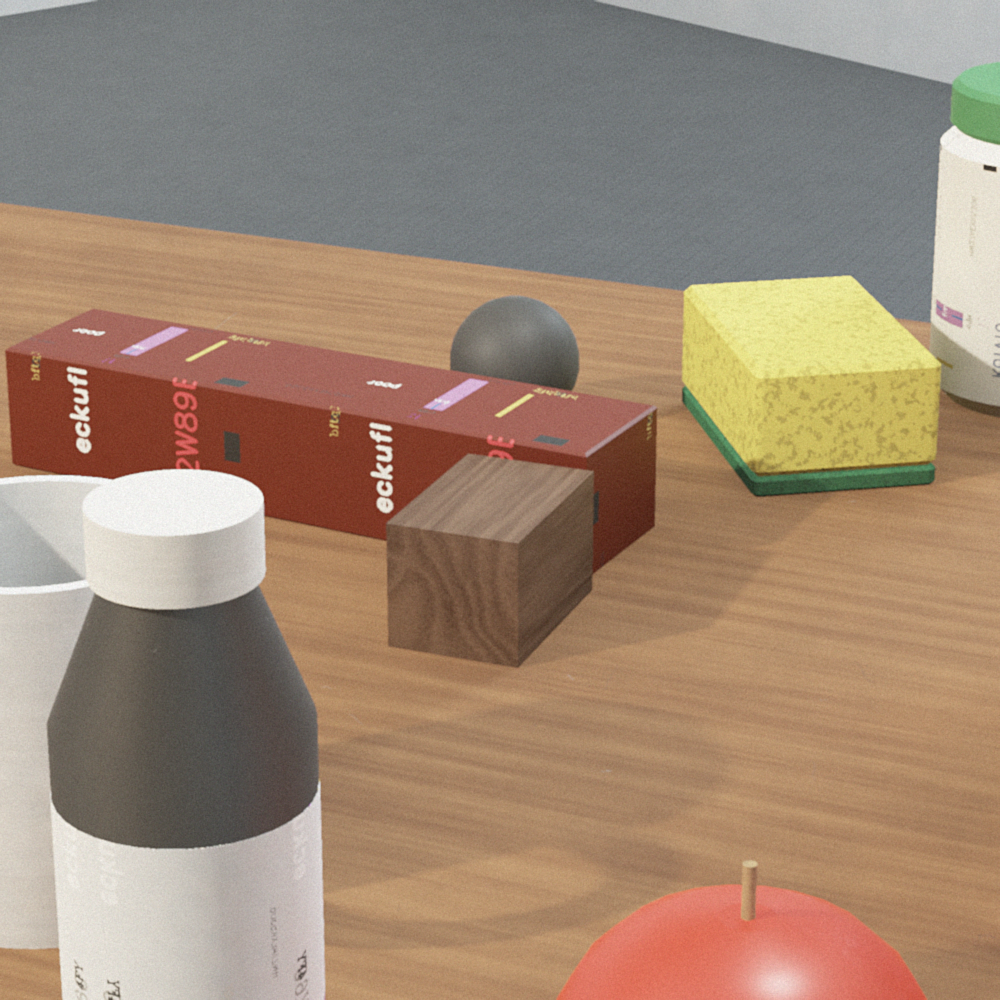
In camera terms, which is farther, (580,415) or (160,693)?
(580,415)

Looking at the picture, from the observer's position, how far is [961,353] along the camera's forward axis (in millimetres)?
919

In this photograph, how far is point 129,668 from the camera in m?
0.493

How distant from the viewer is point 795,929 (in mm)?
501

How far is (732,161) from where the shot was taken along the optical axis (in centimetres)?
361.1

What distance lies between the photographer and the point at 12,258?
42.61 inches

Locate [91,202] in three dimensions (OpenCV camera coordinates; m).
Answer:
(-0.471, -0.343, 3.442)

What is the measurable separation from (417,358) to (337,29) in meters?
3.382

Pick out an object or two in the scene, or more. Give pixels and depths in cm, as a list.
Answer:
- block [490,559]: 74.3 cm
- box [309,422]: 82.8 cm

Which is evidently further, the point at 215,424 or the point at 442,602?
the point at 215,424

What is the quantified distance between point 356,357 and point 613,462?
98mm

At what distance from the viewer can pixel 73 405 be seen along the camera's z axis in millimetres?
866

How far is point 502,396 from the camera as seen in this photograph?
83.1 centimetres

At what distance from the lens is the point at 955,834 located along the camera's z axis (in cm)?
66.8

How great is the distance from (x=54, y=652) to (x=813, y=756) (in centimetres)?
19.7

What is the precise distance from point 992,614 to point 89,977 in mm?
339

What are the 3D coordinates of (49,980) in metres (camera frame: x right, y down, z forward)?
(-0.092, 0.098, 0.609)

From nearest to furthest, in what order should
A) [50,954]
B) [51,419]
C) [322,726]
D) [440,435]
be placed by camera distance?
[50,954], [322,726], [440,435], [51,419]
